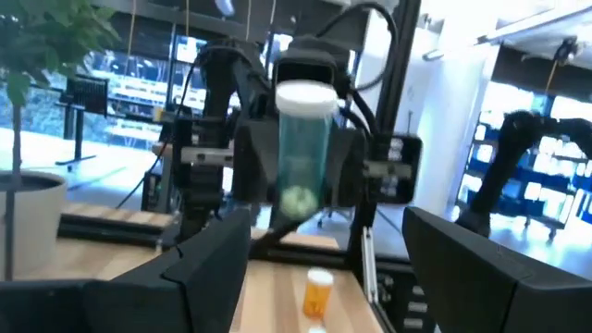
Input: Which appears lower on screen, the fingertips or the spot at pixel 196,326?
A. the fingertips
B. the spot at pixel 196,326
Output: B
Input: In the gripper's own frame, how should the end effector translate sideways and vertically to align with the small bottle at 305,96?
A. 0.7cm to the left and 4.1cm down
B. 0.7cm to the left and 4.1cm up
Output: B
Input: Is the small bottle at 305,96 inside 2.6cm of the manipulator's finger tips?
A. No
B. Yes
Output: A
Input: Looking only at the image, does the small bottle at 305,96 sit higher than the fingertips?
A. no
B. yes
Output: B
